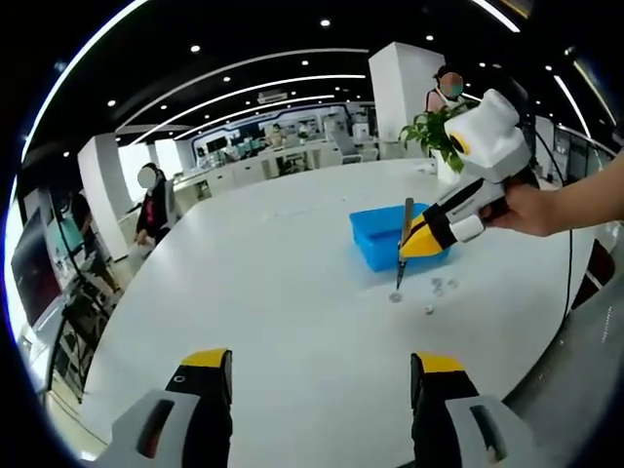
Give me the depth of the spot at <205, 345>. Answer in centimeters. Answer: 23.7 cm.
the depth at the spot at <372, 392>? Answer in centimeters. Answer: 16.8 cm.
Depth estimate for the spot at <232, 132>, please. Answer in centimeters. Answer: 445.9 cm.
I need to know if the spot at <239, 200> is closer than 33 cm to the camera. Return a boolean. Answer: False
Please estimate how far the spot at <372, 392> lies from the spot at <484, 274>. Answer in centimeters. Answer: 26.1 cm.
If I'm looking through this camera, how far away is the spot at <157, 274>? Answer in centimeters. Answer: 41.4 cm.
